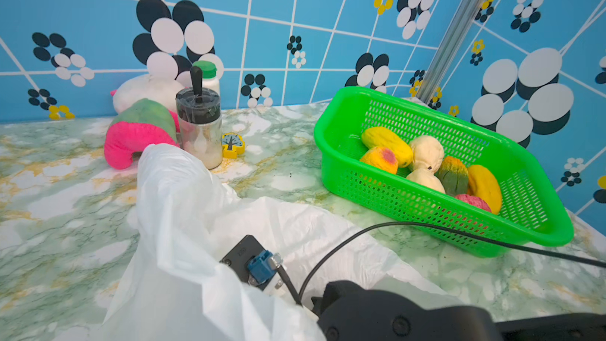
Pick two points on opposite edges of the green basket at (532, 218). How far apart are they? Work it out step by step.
True span ≈ 37.7 cm
Edge pixels: (314, 131), (568, 215)
Apparent span = √((568 - 314)² + (215 - 131)²) = 268 px
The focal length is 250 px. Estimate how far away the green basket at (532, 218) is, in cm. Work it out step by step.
Depth = focal length × true span / apparent span = 250 × 37.7 / 268 = 35.2 cm
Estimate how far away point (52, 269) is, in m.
0.29
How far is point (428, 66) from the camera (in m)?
0.79
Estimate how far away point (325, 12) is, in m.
0.56
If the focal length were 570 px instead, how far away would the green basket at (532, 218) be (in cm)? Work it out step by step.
Depth = focal length × true span / apparent span = 570 × 37.7 / 268 = 80.2 cm
